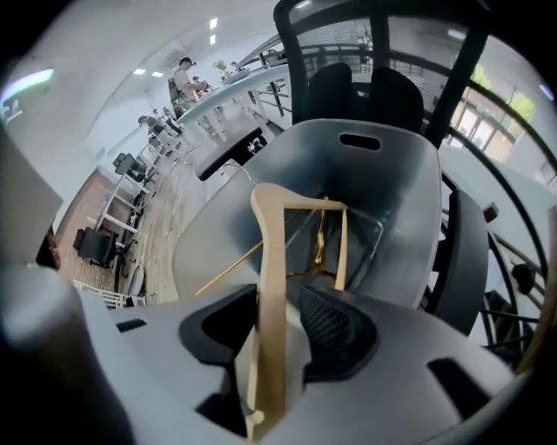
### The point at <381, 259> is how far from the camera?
236 mm

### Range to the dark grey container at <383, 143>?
167 mm

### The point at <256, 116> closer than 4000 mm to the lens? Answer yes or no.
yes

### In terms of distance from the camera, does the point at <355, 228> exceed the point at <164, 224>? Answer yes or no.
no

